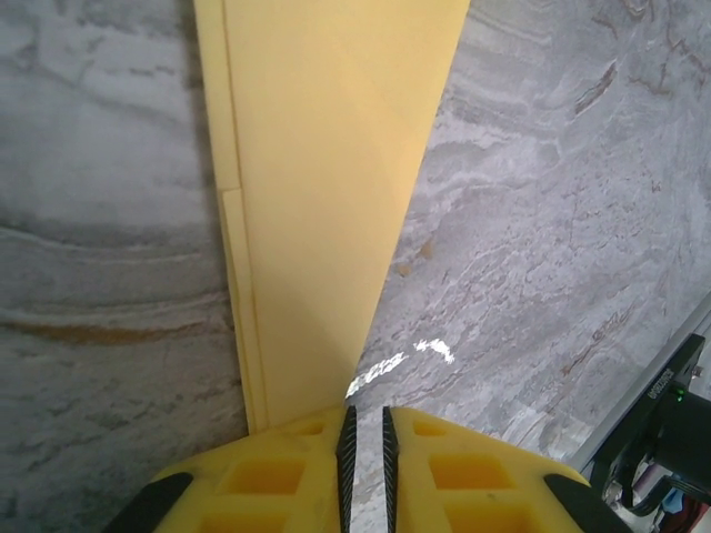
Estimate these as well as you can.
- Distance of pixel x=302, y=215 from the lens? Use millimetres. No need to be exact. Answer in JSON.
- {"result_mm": 70}
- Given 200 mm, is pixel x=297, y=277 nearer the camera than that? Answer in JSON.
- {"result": true}
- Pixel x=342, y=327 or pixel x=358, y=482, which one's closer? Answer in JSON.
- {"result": "pixel x=342, y=327"}
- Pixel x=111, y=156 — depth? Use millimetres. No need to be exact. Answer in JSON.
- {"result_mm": 51}
